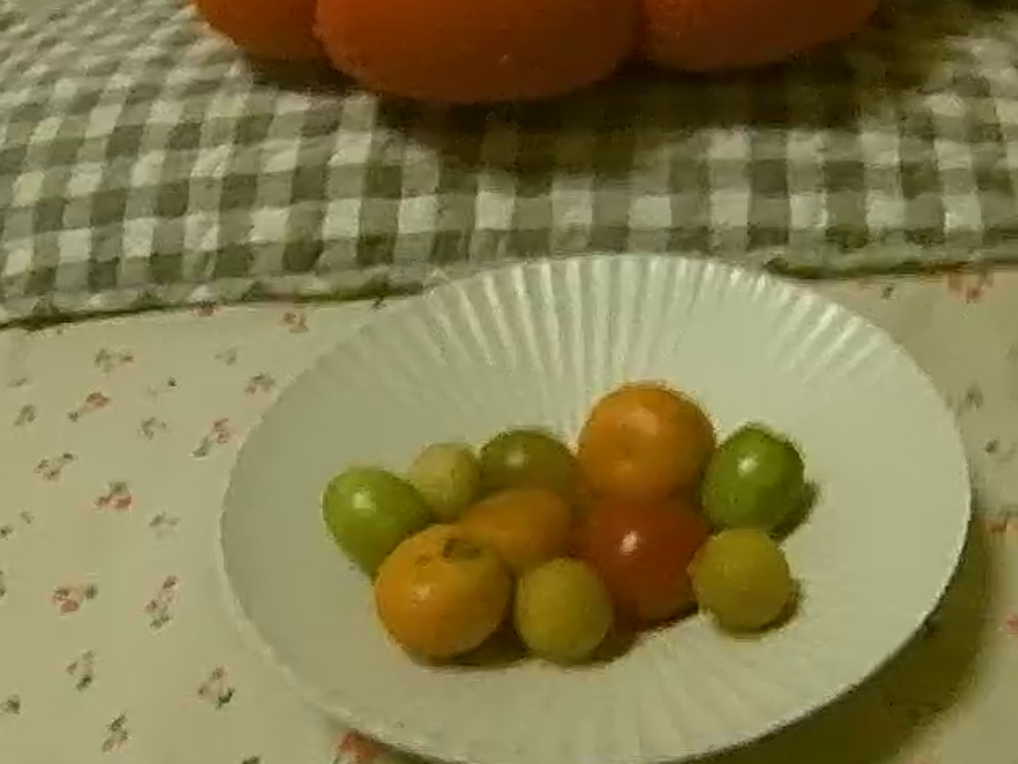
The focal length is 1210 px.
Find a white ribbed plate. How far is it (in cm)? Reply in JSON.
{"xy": [501, 349], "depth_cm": 40.6}
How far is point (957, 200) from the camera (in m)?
0.447
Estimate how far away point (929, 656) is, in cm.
33.0
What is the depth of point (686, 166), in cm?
46.6
